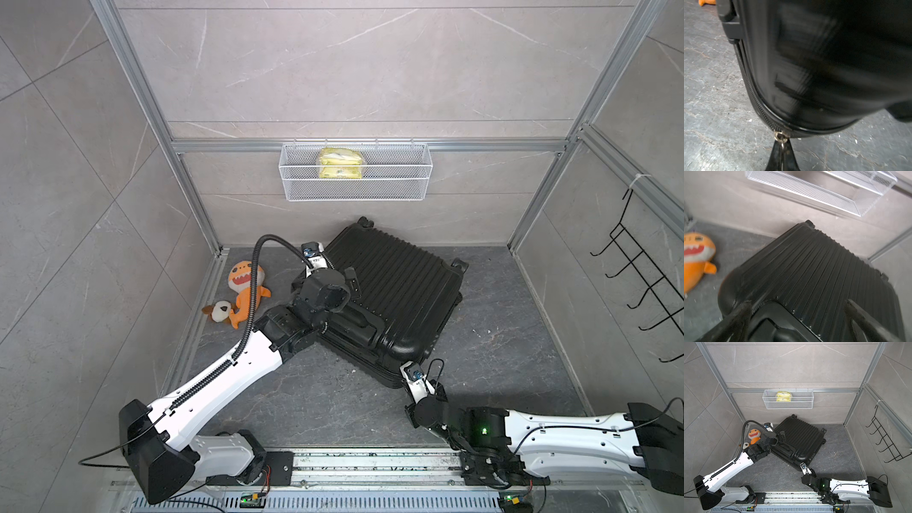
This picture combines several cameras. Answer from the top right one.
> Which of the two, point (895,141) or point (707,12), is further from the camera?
It's point (707,12).
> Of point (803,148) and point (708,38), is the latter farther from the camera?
yep
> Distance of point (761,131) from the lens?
Roughly 17.1 cm from the viewpoint.
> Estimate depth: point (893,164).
20.0 cm, roughly.
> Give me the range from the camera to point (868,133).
It's roughly 22.0 cm from the lens.
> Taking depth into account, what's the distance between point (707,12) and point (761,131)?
Around 44.5 cm.
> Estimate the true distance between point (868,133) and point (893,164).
About 5.4 cm apart.
